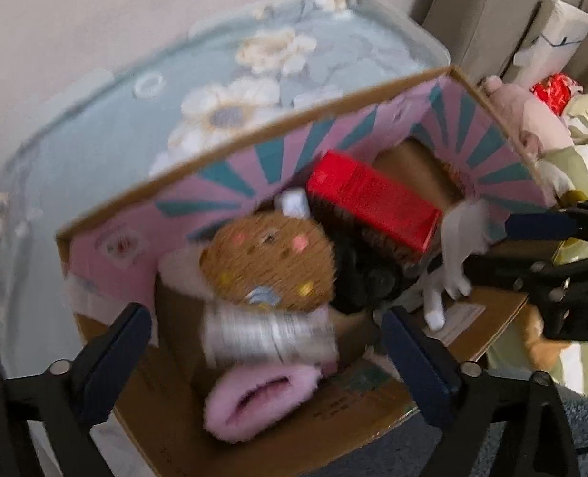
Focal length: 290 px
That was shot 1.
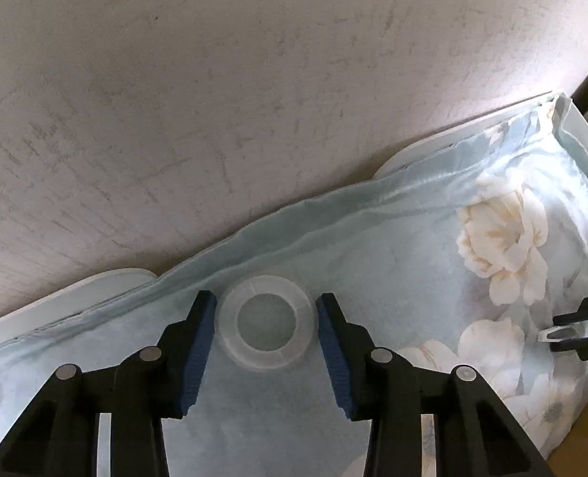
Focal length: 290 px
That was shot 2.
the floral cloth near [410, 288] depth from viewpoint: 12.7 cm.
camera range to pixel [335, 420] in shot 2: 10.3 cm.
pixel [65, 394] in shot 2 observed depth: 5.3 cm.
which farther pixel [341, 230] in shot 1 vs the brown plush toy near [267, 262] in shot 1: Pixel [341, 230] in shot 1.
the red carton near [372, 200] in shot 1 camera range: 18.0 cm.
